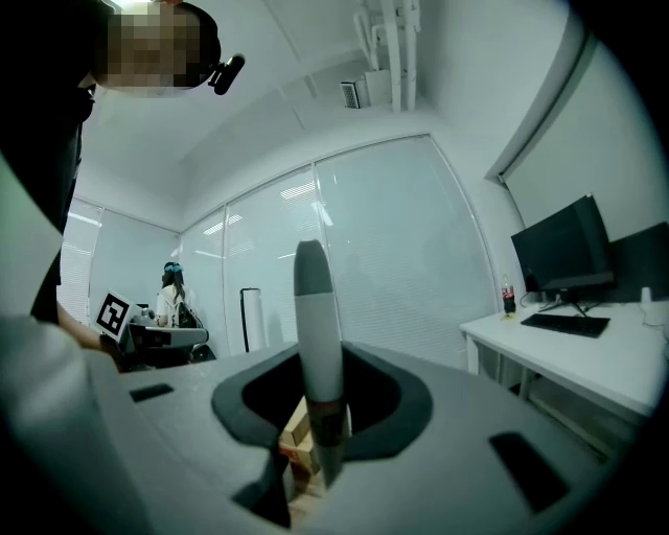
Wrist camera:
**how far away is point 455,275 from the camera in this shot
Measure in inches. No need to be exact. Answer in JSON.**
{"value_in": 35}

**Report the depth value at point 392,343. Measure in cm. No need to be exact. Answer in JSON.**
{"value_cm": 96}

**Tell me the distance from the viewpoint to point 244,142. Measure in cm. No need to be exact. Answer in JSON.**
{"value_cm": 174}

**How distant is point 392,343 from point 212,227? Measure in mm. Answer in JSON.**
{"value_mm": 2218}

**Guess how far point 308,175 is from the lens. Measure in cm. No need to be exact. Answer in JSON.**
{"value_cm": 135}

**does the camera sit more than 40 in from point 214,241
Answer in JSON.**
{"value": true}

